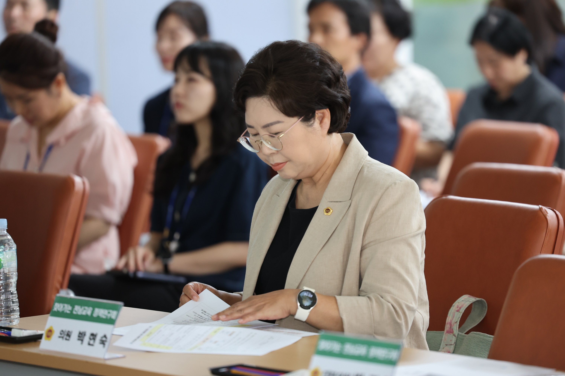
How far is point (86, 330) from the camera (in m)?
3.364
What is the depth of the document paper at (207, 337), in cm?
340.6
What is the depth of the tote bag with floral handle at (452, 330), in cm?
364.9
